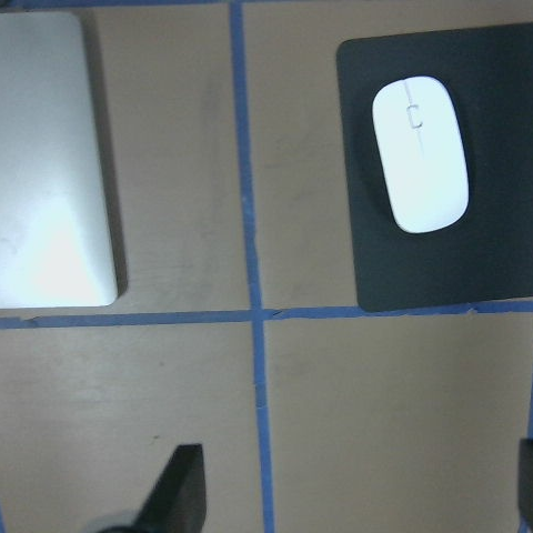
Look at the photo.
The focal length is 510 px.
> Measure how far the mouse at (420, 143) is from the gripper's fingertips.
Distance is 25.5cm.
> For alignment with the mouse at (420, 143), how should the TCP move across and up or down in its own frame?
It's 5.8cm right and 12.6cm up.
